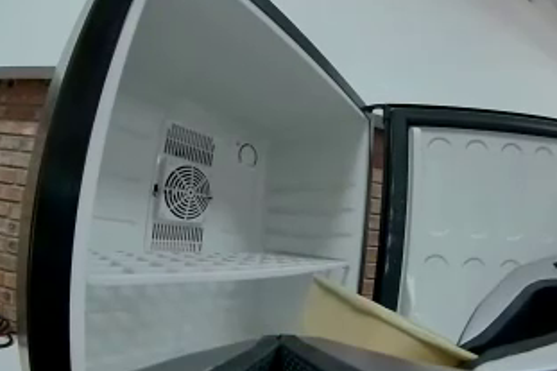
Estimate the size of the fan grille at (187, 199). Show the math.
Physical size: about 8.0 cm
Endpoints: (187, 165), (187, 219)
Apparent size = 219 - 165 = 54 px
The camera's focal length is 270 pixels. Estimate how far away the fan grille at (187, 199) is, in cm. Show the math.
Depth = focal length * physical size / apparent size = 270 * 8.0 / 54 = 40.0 cm
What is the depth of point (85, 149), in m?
0.121
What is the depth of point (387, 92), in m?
0.877
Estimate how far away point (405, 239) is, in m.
0.365
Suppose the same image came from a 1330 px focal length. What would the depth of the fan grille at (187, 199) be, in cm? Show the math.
Depth = focal length * physical size / apparent size = 1330 * 8.0 / 54 = 197.0 cm
